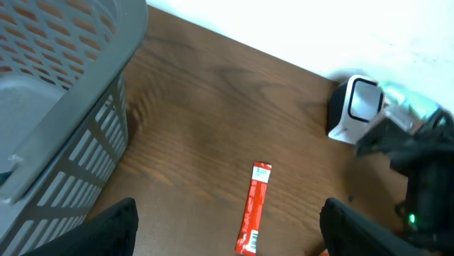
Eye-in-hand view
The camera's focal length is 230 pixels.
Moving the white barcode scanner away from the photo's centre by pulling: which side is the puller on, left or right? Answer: Right
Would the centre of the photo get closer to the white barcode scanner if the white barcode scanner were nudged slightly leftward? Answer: Yes
